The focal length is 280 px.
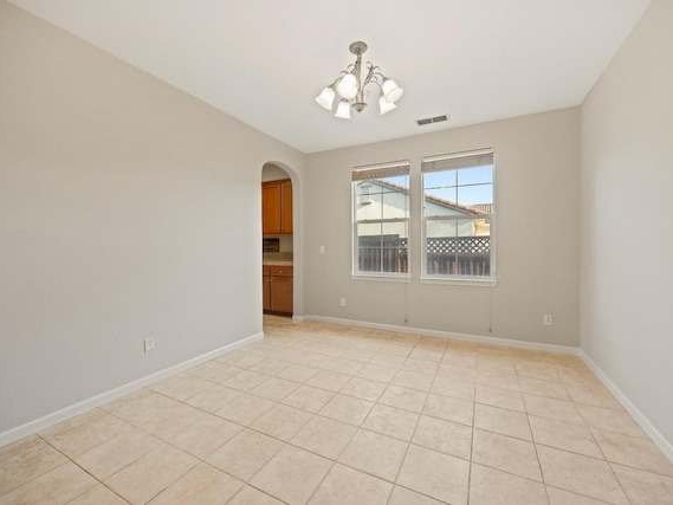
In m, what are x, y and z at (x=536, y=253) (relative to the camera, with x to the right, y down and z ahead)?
(2.35, 0.01, 3.32)

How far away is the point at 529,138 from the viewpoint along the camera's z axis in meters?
3.33

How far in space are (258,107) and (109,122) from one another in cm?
142

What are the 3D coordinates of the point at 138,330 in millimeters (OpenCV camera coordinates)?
(-1704, 675, 2471)

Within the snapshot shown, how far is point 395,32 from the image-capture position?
2060 millimetres

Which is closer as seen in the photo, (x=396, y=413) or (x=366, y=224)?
(x=396, y=413)

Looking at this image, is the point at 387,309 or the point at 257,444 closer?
the point at 257,444

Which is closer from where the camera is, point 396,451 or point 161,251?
point 396,451

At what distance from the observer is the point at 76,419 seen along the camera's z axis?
6.69 ft

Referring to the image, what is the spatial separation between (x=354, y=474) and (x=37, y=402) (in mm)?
2133

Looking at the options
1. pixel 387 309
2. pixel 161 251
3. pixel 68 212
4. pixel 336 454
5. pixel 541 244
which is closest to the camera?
pixel 336 454

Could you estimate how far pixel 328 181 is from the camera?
4564 millimetres

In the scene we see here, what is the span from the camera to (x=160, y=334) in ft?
8.65

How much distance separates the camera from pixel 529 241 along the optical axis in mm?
3353

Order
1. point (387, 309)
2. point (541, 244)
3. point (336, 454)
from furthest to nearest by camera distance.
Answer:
1. point (387, 309)
2. point (541, 244)
3. point (336, 454)

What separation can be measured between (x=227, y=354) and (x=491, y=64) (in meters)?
3.87

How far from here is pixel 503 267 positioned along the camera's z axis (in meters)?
3.48

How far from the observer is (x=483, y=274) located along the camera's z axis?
11.9 ft

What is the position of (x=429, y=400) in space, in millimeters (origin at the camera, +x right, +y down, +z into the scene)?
(749, 1182, 2270)

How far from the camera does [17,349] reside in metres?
1.83

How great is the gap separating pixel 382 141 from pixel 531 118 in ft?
5.97

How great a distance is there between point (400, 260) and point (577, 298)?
2.05m

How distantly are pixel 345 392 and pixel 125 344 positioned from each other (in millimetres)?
1877
